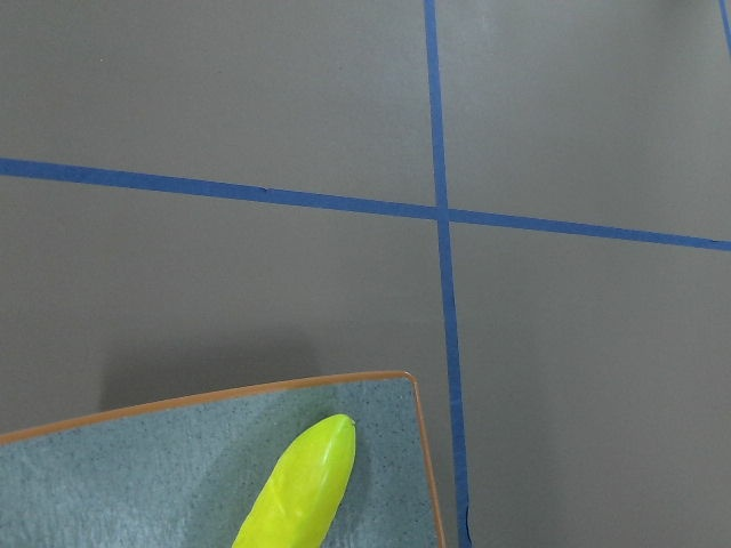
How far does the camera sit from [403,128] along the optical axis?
0.402 metres

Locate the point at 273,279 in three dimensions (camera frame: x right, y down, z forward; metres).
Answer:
(-0.059, 0.002, 0.339)

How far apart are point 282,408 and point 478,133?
0.276 meters

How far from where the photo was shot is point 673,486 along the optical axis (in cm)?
43.8

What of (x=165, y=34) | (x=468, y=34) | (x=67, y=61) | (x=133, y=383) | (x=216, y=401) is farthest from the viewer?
(x=468, y=34)

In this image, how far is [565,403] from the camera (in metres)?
0.411

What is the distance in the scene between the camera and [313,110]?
1.230 feet

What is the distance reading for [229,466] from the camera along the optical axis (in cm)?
26.0

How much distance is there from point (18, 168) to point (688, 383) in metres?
0.532

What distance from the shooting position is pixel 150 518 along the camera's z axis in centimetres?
24.2

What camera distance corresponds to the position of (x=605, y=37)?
1.694 feet

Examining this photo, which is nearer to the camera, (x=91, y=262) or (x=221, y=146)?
(x=91, y=262)

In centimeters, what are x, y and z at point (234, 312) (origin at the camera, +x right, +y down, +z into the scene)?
(-8.0, 2.2, 32.6)

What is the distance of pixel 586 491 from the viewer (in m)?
0.403

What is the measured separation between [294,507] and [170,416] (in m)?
0.072

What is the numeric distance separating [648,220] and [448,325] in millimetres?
242

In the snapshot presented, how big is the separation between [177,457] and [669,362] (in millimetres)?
415

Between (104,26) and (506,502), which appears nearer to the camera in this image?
(104,26)

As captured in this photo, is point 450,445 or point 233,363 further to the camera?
point 450,445

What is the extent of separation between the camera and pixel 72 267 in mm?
296

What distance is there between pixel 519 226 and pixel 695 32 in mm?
362

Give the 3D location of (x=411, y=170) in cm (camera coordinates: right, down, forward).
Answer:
(3.5, -7.9, 39.7)

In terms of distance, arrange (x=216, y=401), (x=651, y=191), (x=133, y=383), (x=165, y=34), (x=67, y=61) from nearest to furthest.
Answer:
1. (x=216, y=401)
2. (x=133, y=383)
3. (x=67, y=61)
4. (x=165, y=34)
5. (x=651, y=191)
